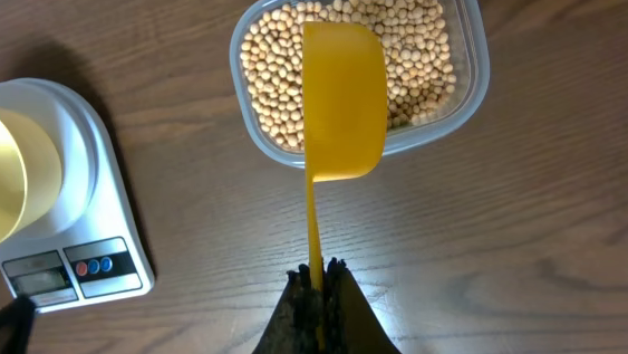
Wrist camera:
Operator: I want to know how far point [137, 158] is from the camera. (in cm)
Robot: 33.9 centimetres
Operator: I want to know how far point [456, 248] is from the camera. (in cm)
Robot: 30.8 centimetres
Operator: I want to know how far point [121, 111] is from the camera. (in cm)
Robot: 33.5 centimetres
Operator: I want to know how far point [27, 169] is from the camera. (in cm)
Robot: 26.3 centimetres
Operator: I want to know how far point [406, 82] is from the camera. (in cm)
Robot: 26.4 centimetres
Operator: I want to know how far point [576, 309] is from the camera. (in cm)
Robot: 30.0 centimetres
